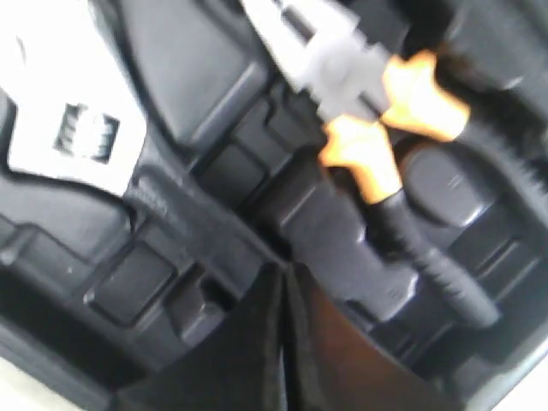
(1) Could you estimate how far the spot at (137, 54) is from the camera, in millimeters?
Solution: 118 mm.
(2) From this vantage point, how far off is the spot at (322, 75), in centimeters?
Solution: It's 13.1 cm away.
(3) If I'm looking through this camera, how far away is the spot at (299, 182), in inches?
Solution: Looks like 5.4 in.
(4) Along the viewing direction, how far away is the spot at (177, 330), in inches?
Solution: I'd say 5.7 in.
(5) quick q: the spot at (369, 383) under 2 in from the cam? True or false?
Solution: False
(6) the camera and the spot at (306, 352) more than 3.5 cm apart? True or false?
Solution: True
